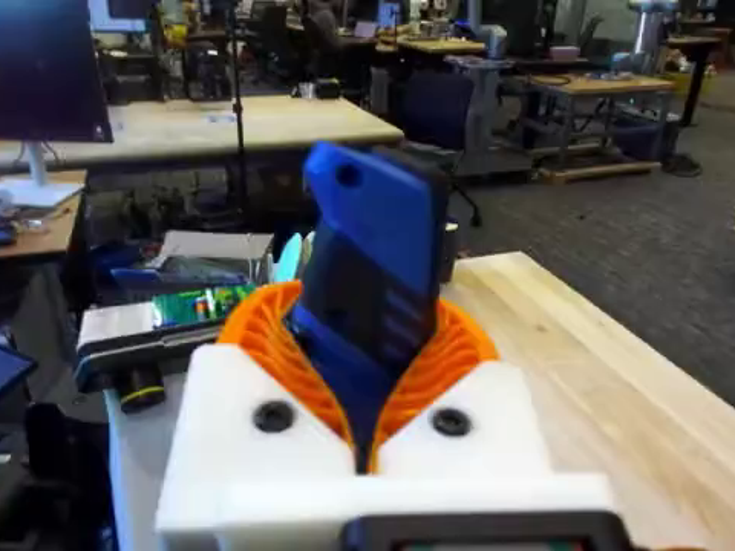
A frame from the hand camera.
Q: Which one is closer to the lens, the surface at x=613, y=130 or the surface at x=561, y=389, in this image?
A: surface at x=561, y=389
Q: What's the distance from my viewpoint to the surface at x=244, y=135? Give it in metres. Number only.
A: 2.39
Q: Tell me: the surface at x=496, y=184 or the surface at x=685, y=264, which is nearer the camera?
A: surface at x=685, y=264
